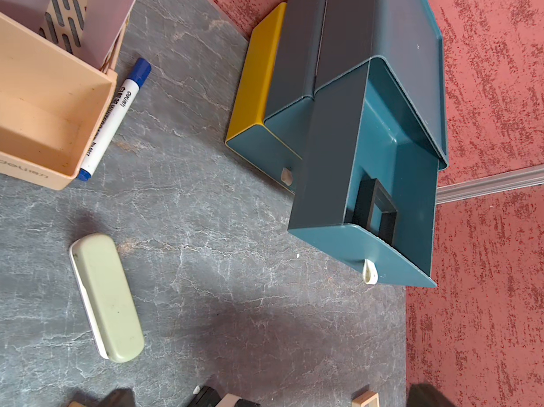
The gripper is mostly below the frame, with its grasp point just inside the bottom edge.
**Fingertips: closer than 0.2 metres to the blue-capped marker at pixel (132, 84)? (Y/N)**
N.

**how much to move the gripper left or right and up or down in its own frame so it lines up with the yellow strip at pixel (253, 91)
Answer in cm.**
2.4 centimetres left; 6.5 centimetres up.

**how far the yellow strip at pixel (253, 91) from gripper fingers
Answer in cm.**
Approx. 37.0 centimetres.

